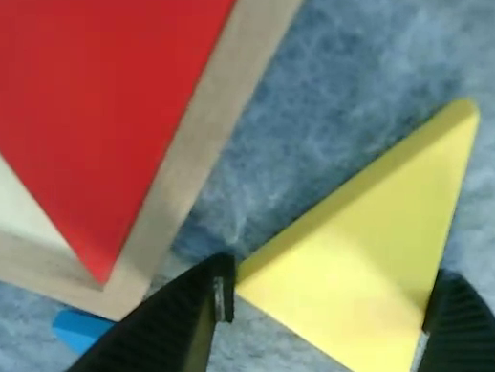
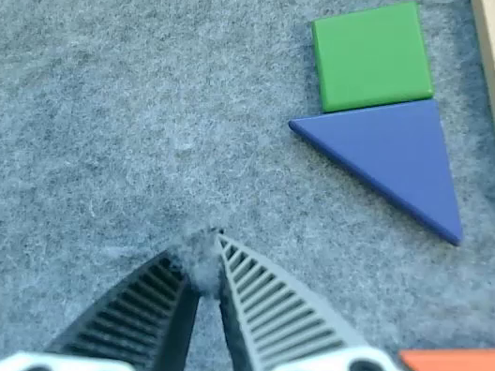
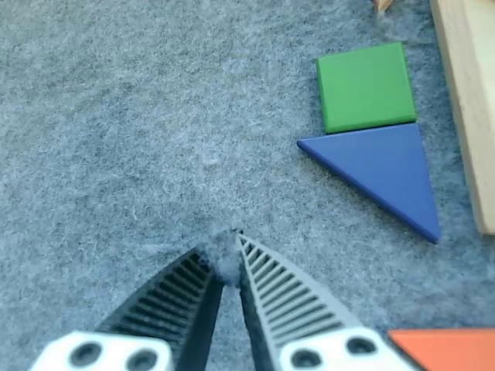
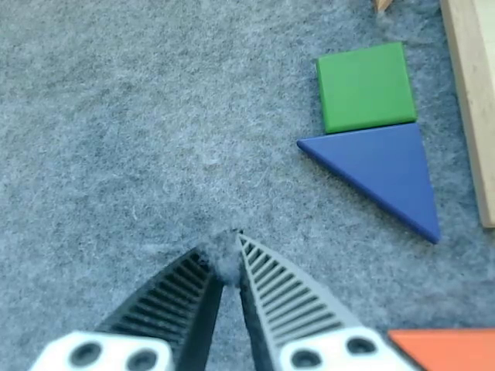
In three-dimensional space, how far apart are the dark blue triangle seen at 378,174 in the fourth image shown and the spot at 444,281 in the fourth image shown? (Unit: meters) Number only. 0.046
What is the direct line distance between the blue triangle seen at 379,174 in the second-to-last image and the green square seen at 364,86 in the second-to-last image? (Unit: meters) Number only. 0.036
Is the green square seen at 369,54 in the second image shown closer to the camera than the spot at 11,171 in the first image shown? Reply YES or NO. NO
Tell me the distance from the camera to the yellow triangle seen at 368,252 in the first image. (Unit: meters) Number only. 0.096
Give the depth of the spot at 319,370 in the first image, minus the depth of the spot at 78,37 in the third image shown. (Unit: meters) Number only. -0.056
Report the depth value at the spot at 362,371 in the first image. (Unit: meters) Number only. 0.121
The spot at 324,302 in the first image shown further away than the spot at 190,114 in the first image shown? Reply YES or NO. YES
